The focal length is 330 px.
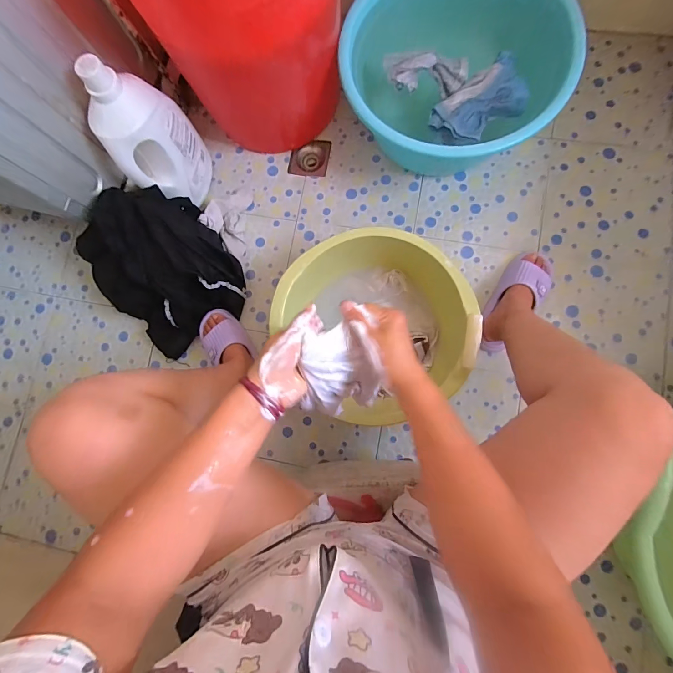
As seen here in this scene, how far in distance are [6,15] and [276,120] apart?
0.449 metres

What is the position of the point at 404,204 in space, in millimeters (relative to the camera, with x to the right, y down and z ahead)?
(169, -328, 821)

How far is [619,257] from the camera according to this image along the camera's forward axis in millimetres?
752

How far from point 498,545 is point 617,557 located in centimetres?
68.9

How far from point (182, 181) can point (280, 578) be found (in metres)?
0.806

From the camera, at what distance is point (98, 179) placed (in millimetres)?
703

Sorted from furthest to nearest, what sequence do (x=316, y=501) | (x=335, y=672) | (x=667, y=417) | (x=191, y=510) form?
(x=316, y=501) → (x=667, y=417) → (x=191, y=510) → (x=335, y=672)

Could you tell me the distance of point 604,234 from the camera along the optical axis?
76.6 cm

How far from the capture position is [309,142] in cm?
86.5

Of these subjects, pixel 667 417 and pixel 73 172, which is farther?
pixel 73 172

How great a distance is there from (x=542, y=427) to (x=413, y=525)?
204 mm

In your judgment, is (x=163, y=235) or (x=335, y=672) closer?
(x=335, y=672)

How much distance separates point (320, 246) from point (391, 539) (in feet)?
1.657

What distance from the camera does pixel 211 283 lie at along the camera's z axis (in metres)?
0.766

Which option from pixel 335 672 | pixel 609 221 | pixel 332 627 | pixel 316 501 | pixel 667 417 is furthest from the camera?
pixel 609 221

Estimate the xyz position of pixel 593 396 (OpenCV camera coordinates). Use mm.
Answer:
(290, 68, 372)

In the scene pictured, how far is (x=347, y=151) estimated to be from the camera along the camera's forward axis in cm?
85.2

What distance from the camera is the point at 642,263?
748 mm

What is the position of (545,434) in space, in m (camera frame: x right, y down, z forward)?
(0.235, 0.110, 0.371)

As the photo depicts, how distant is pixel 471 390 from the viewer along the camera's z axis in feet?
2.538

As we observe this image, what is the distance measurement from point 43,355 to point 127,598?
876 millimetres

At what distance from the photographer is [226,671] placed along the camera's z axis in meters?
0.230

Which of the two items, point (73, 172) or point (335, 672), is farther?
point (73, 172)
